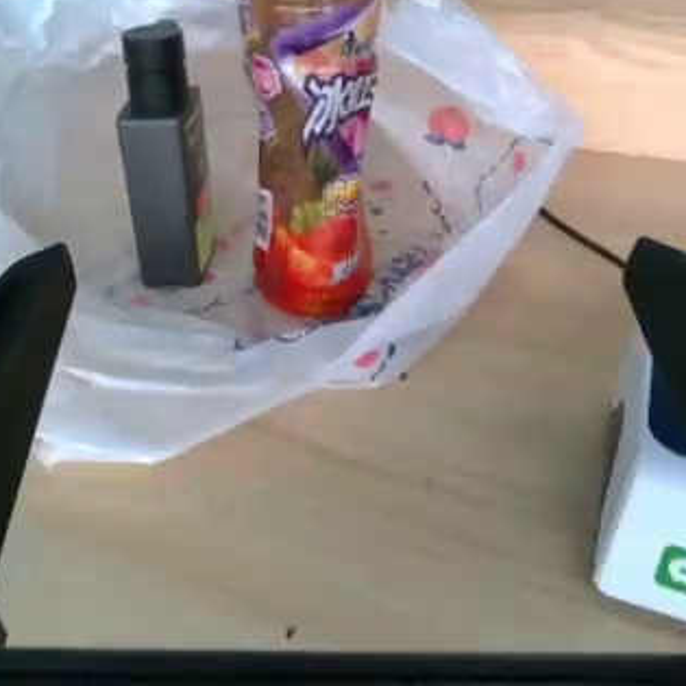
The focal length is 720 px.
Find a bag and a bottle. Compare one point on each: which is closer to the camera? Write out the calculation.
Bag: at (51, 194), depth ≈ 39.7 cm
Bottle: at (162, 112), depth ≈ 34.2 cm
Depths: 34.2 < 39.7
Answer: bottle
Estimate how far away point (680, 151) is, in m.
0.54
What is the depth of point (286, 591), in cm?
24.8
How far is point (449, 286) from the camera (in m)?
0.32
